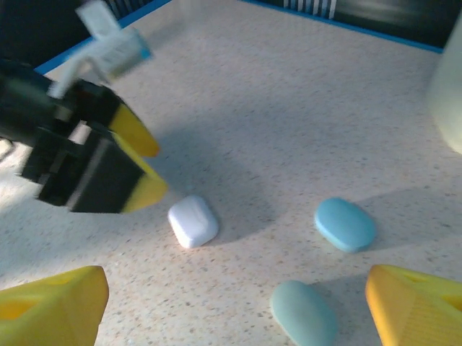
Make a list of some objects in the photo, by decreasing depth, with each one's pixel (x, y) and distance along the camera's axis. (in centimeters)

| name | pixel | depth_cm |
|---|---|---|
| white rectangular soap | [193, 225] | 30.2 |
| blue oval soap | [346, 225] | 27.2 |
| blue oval soap | [304, 316] | 23.2 |

